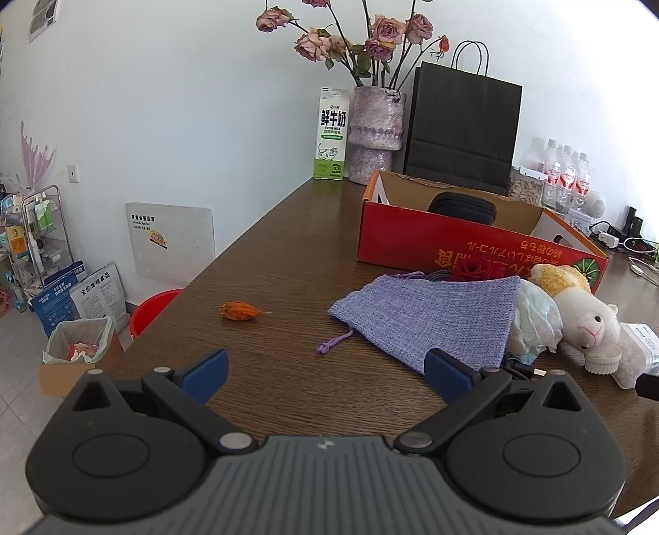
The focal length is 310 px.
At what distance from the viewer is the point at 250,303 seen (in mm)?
266

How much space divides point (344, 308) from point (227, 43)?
2.902ft

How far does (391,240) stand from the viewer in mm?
322

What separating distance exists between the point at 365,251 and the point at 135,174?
1022mm

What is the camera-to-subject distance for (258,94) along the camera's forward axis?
0.748 metres

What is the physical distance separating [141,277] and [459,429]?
137.1 centimetres

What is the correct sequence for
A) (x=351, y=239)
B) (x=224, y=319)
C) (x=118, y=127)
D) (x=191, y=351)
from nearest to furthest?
(x=191, y=351) < (x=224, y=319) < (x=351, y=239) < (x=118, y=127)

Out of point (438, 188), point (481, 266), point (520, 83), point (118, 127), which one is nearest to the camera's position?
point (481, 266)

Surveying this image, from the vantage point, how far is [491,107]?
22.03 inches

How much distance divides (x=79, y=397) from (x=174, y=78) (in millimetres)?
1045

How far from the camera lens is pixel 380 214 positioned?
31.0cm

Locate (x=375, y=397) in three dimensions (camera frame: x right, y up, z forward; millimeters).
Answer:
(31, -79, 186)

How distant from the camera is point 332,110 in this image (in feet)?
2.148

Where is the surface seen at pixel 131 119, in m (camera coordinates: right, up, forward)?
(-0.702, 0.560, 0.836)

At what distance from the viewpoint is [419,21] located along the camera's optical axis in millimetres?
450

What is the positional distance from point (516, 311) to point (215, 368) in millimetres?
204

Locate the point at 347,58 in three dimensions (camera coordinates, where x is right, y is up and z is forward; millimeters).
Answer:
(50, 517, 600)

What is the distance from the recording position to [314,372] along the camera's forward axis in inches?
7.96

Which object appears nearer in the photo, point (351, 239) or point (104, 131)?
point (351, 239)

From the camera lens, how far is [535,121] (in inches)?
24.50

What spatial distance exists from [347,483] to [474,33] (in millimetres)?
926

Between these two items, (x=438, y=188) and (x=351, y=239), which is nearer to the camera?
(x=351, y=239)

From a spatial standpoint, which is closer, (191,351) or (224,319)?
(191,351)
